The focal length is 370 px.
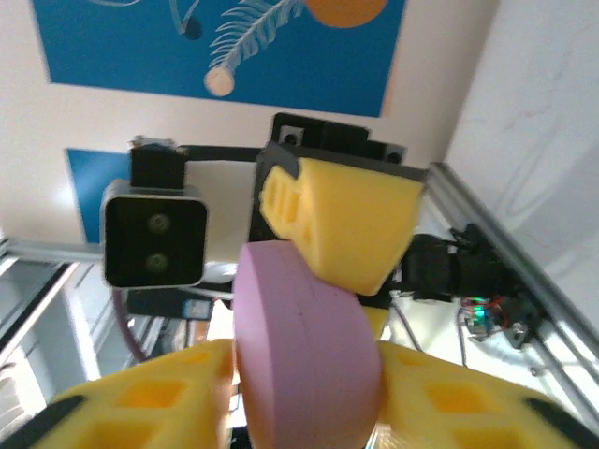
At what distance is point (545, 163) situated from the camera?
0.437 meters

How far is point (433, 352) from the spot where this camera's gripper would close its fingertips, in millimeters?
661

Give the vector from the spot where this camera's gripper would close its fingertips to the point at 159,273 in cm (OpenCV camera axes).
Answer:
(-6.0, -1.3, 6.2)

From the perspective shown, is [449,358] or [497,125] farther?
[449,358]

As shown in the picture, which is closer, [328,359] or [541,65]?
[328,359]

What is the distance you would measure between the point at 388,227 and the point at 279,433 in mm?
50

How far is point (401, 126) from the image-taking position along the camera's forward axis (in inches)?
28.10

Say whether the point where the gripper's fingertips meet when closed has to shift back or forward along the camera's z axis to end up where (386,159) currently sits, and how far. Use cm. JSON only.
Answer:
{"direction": "forward", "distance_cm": 6.1}

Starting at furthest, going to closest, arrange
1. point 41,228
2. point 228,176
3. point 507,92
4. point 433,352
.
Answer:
point 41,228 > point 433,352 > point 507,92 > point 228,176

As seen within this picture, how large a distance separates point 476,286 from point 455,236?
13.4 cm

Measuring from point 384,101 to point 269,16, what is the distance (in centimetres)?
25.3

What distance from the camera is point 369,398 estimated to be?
7.3 centimetres

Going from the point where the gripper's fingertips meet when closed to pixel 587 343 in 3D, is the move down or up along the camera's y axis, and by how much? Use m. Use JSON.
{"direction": "down", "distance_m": 0.085}

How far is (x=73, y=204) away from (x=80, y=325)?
360.6cm

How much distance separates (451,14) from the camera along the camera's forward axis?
2.012 feet

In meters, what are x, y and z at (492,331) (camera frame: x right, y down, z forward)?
(0.268, 0.147, 0.500)

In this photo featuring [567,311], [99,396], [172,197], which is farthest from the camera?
[567,311]

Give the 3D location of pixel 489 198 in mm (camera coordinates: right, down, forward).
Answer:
(286, -38, 546)

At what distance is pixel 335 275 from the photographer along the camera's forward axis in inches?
3.26

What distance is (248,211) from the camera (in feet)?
0.576

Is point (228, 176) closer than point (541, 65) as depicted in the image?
Yes

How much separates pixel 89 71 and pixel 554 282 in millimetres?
783

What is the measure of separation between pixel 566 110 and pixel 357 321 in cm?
46.7

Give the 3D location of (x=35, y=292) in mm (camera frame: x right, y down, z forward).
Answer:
(-2188, 565, 3033)

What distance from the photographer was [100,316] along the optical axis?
446.8 centimetres

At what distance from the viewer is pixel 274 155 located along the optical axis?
0.124 m

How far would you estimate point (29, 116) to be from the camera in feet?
2.280
